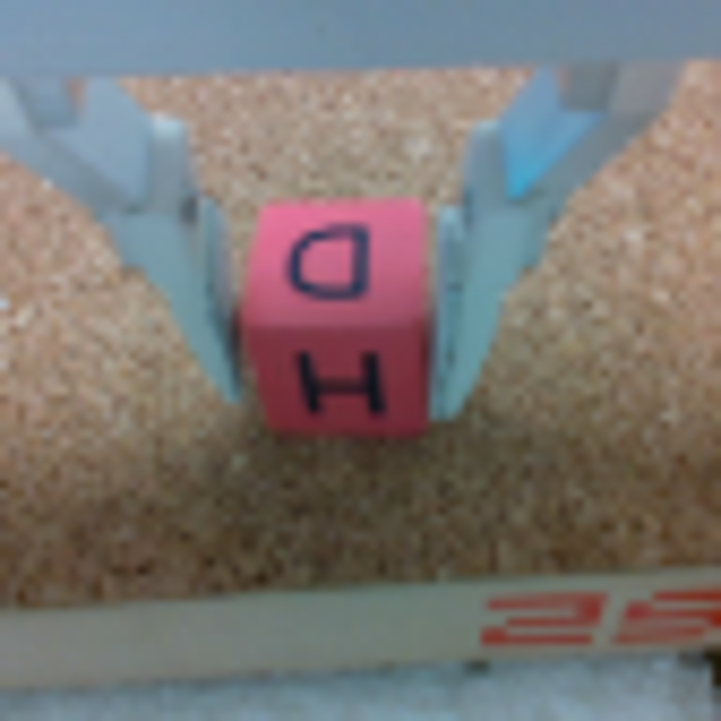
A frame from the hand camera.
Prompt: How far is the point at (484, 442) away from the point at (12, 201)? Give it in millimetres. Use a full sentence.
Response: As the crow flies, the point at (484, 442) to the point at (12, 201) is 151 mm.

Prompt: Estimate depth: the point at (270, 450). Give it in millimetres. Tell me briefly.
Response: The scene depth at the point at (270, 450) is 194 mm.

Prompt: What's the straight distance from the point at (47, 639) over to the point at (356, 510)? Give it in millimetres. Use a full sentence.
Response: Measured in 3D, the distance from the point at (47, 639) to the point at (356, 510) is 68 mm.

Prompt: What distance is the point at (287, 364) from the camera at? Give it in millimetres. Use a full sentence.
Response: Relative to the camera, the point at (287, 364) sits at a depth of 180 mm.

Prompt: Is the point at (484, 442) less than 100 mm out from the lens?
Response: no

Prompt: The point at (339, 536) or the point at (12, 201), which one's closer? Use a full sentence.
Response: Of the point at (12, 201) and the point at (339, 536), the one in front from the camera's view is the point at (339, 536).

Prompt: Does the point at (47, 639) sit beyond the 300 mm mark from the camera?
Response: no

